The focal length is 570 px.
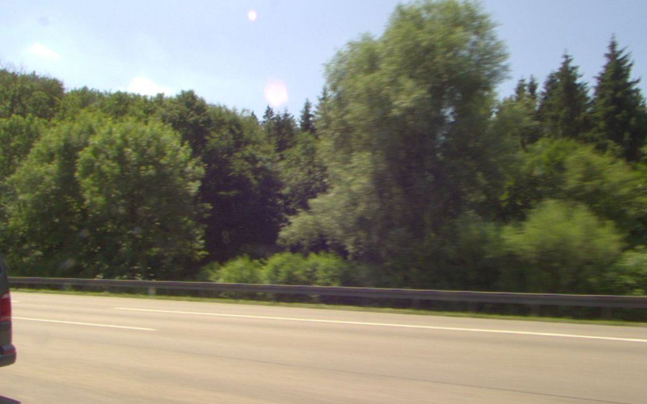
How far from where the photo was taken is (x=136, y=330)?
39.4 ft

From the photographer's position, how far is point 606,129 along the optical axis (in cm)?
4750

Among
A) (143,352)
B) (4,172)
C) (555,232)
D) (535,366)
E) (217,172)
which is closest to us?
(535,366)

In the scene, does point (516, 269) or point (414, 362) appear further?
point (516, 269)

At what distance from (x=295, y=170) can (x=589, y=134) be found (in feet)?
79.8

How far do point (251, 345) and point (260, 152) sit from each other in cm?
4199

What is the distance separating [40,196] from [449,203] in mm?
30673

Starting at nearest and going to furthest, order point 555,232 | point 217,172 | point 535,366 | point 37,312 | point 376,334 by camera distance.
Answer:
point 37,312 < point 535,366 < point 376,334 < point 555,232 < point 217,172

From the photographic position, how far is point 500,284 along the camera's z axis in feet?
75.5

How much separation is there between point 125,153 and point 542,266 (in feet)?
76.3

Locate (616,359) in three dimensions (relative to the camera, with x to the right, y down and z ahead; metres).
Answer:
(4.50, 2.33, 8.49)

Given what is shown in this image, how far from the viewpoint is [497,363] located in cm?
803

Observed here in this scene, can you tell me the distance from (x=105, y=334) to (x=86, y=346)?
175 centimetres

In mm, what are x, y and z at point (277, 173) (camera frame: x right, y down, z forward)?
(-4073, -2348, 50912)

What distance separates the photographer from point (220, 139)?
5243 cm

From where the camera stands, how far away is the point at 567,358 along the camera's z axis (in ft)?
28.0

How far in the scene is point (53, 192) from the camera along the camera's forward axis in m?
38.4

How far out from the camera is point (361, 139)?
30625 millimetres

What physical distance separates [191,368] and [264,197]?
42.8 metres

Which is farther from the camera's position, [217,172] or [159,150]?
[217,172]

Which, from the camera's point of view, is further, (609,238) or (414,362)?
(609,238)

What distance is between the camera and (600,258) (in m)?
21.6

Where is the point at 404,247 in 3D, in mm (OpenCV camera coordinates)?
(3973, 2191, 27694)
